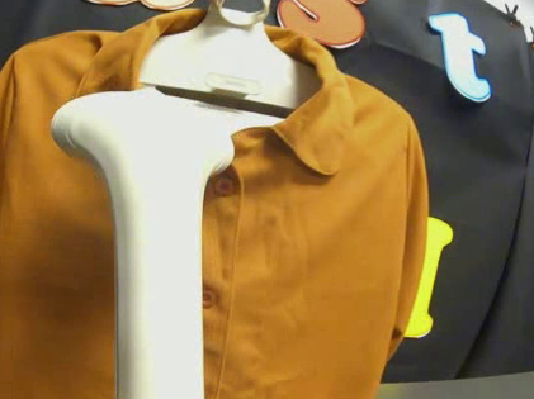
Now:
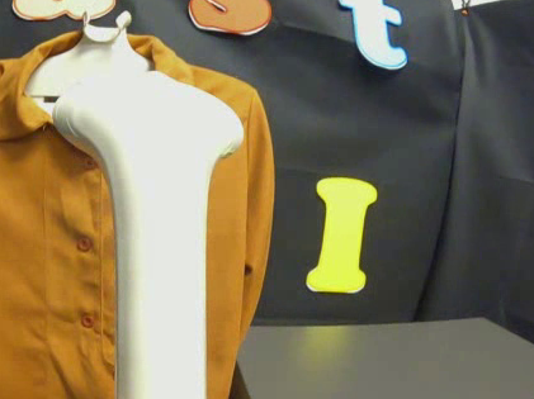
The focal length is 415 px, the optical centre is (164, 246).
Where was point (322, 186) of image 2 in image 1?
hidden
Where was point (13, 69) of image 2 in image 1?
[118, 43]
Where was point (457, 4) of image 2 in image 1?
[529, 37]
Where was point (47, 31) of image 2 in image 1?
[119, 16]
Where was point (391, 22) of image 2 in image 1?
[476, 51]
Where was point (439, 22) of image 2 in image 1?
[515, 55]
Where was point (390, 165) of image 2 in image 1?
[466, 204]
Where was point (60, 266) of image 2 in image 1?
hidden
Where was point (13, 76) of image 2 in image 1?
[121, 52]
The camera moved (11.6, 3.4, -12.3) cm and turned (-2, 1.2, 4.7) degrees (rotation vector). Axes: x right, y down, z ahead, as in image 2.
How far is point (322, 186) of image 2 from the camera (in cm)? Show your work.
Same point in image 1: hidden, so can't triangulate
Estimated depth ≈ 91.8 cm
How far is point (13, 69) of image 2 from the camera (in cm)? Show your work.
Same point in image 1: (118, 43)
Lens distortion: too large to triangulate
Estimated depth ≈ 42.7 cm
